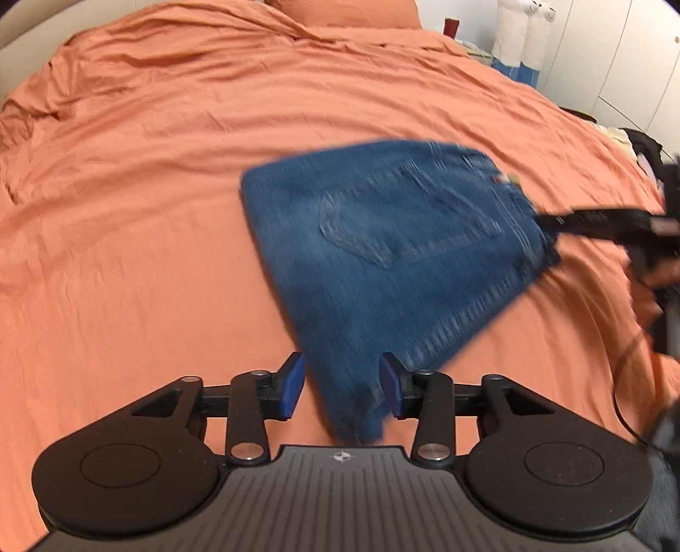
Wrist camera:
Query: Give the depth of point [111, 181] relative to the camera. Answer in a sentence.
Result: I'd estimate 12.5 in.
Query: Checking: how far is point [375, 127] from my camera right now? Answer in a sentence.
Result: Its depth is about 17.3 in.
Query: Which would the camera see as farther away: point [476, 54] or point [277, 344]? Tell me briefly.
Result: Probably point [476, 54].
Query: What's the range from the camera to point [501, 80]? Answer in a sentence.
Result: I'd estimate 28.9 in.
Query: camera distance: point [323, 318] less than point [322, 53]?
Result: Yes.
Query: Could you tell me how far apart point [277, 344] and point [476, 54] really are? Tell me briefly.
Result: 73.7 in
